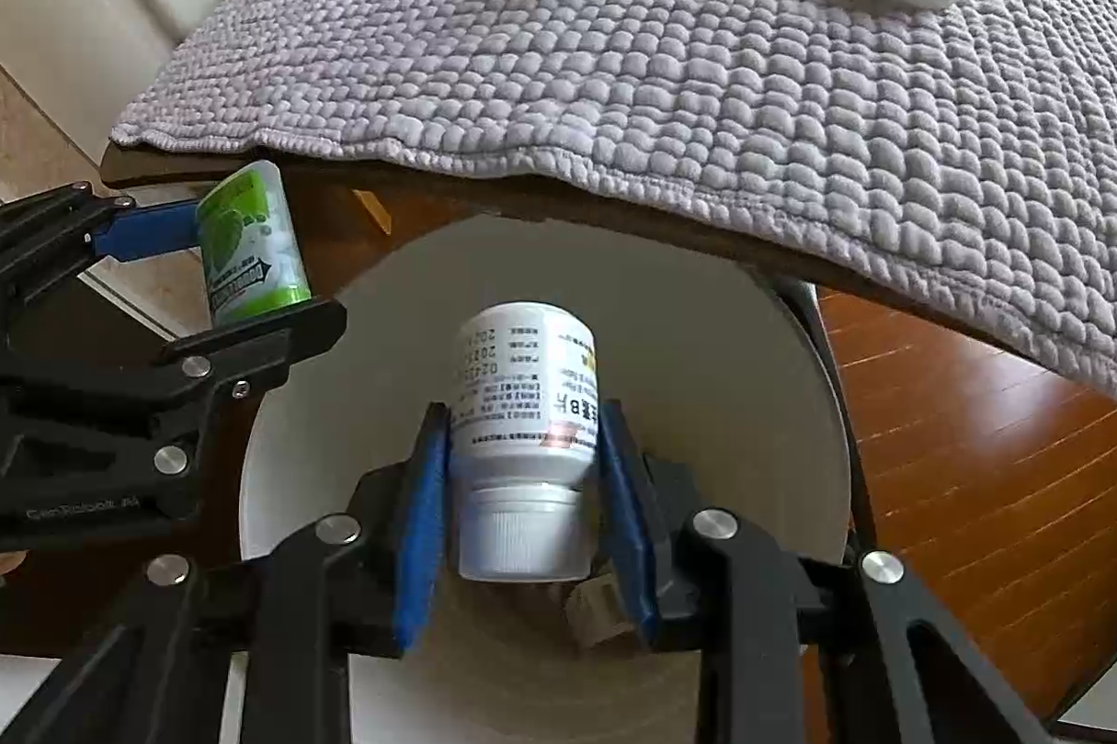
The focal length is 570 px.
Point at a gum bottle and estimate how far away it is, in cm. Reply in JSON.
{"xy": [251, 244], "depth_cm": 15.8}
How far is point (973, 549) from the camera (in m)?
0.675
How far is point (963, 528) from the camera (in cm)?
70.1
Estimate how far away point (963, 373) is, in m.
0.829
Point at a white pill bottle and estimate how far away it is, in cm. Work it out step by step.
Pixel: (527, 405)
Edges: (450, 442), (598, 442)
Apparent size = 598 - 450 = 148 px
Physical size ~ 2.9 cm
Depth = focal length * physical size / apparent size = 570 * 2.9 / 148 = 11.2 cm
